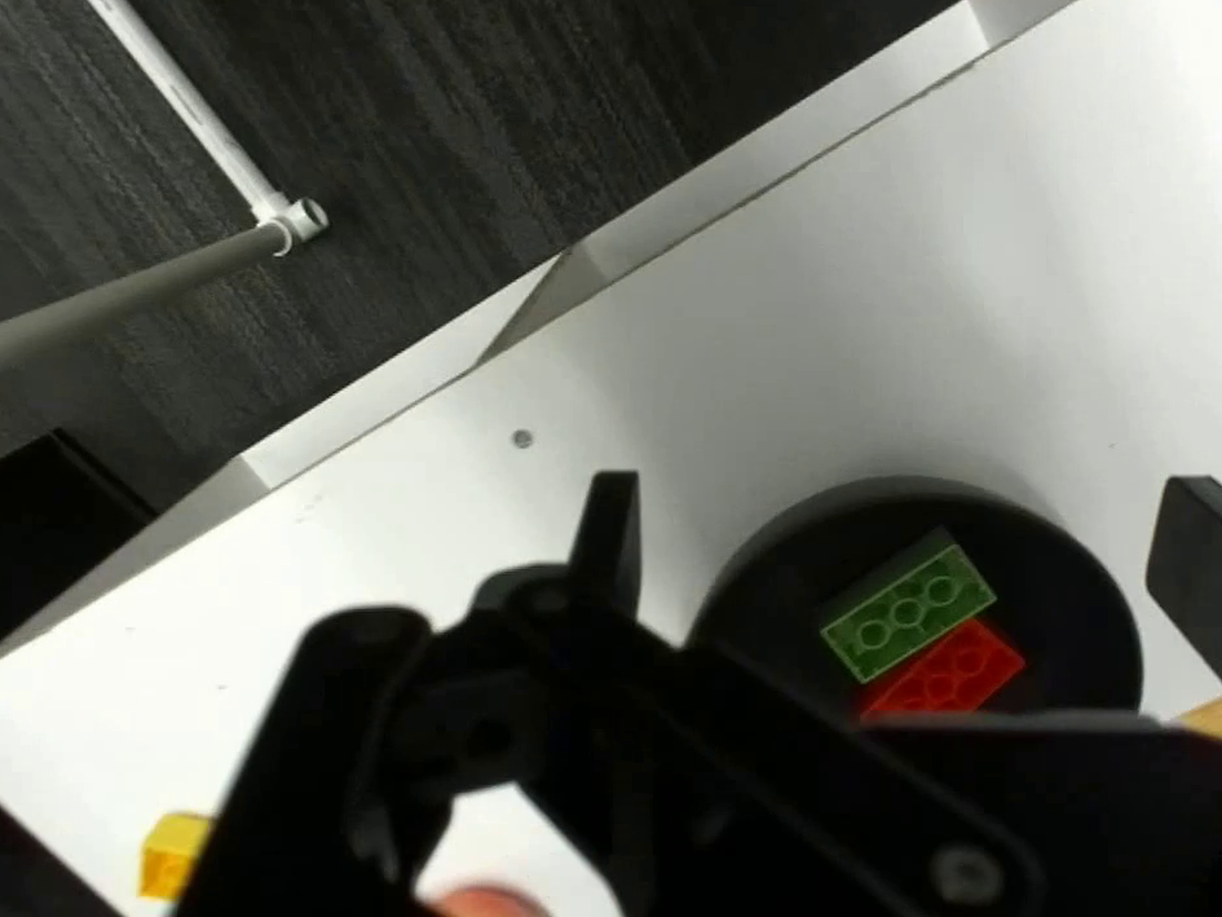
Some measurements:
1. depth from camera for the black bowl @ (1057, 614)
37.0 centimetres
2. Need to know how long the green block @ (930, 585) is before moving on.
6.6 centimetres
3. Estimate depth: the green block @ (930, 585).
38.1 centimetres
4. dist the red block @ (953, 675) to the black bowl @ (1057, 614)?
5.3 centimetres
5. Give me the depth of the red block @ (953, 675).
39.9 centimetres
